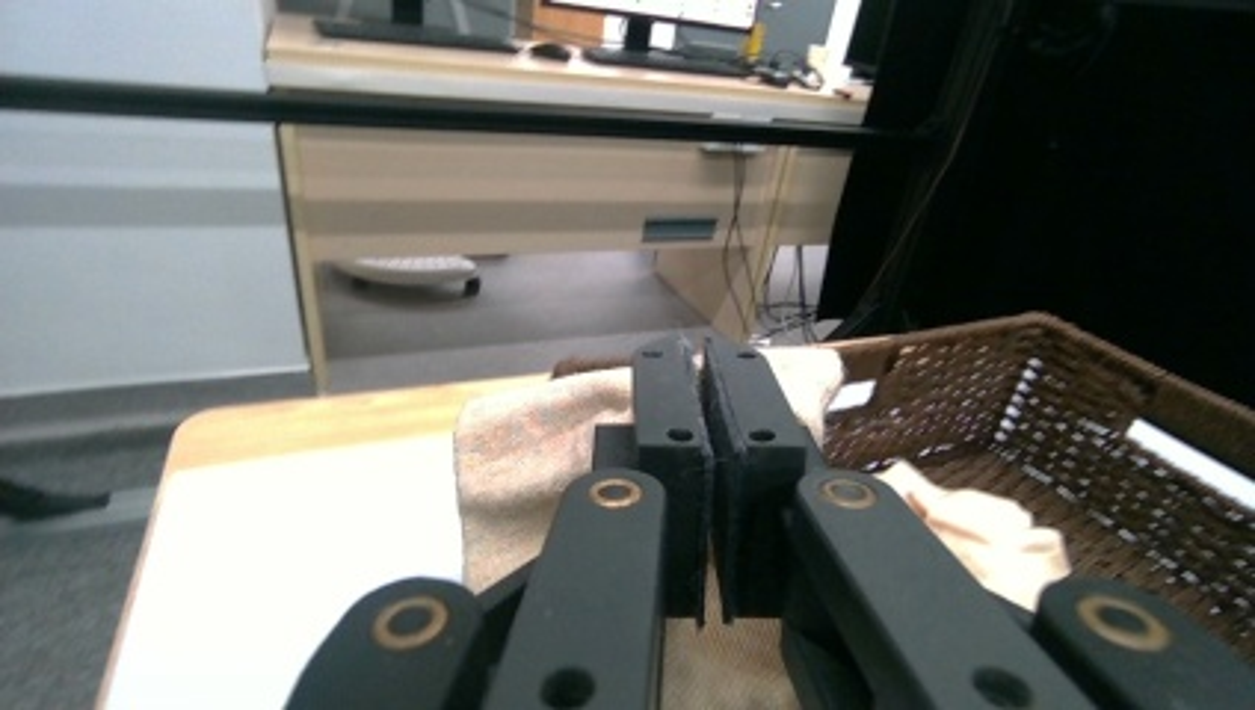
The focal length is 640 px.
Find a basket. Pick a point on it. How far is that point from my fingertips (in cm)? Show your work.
Where the fingertips would meet: pixel (683, 397), depth ≈ 11.4 cm
Basket: pixel (1093, 400), depth ≈ 43.8 cm
Ahead = object depth - fingertip depth = 43.8 - 11.4 = 32.4 cm
Right of the fingertips ≈ 31.0 cm
Down from the fingertips ≈ 2.4 cm
Straight-line distance = √(ahead² + right² + down²) = √(32.4² + 31.0² + 2.4²) = 44.9 cm
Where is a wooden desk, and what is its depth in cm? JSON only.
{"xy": [563, 178], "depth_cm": 152.5}
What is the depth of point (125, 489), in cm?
118.4
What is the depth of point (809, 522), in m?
0.067
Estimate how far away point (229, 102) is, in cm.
92.9
